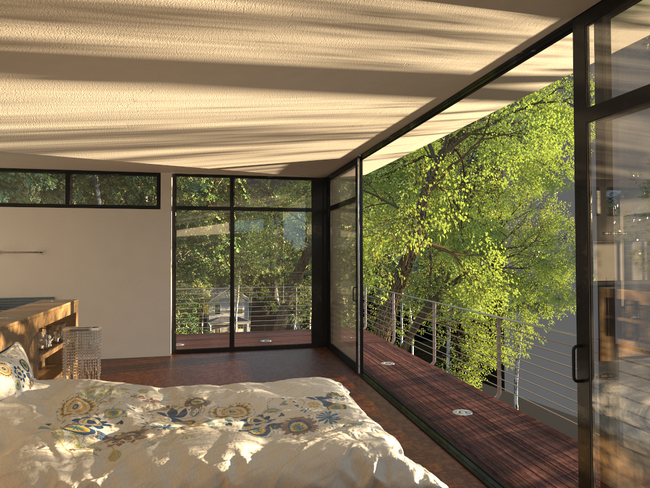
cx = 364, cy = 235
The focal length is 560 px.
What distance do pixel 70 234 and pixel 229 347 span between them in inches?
101

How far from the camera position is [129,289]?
294 inches

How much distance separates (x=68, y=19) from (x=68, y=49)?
0.27 metres

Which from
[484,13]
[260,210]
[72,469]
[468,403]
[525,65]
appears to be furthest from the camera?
[260,210]

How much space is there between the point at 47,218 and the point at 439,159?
29.7 feet

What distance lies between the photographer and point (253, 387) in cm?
334

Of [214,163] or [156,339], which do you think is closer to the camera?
[214,163]

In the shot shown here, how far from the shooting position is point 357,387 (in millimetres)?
5790

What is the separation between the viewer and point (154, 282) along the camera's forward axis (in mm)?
7551

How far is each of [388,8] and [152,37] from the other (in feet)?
2.86

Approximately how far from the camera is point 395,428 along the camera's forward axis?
4471mm

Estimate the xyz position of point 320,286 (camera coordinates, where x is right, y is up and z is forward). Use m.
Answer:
(-0.64, -0.75, 8.24)

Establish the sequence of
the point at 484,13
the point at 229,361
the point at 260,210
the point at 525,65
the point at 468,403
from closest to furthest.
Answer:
the point at 484,13 → the point at 525,65 → the point at 468,403 → the point at 229,361 → the point at 260,210

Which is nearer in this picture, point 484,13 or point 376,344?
point 484,13

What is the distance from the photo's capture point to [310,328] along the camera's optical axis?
8.19m

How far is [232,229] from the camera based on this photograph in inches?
312

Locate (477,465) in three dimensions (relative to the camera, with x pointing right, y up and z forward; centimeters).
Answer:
(74, -150, 367)

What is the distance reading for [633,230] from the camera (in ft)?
7.24

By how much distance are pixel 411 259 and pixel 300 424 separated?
369 inches

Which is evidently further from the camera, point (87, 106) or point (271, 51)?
point (87, 106)

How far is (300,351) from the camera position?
786 cm

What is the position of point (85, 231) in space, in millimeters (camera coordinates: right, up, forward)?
(-3651, 52, 7345)

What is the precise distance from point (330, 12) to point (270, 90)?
1.02m
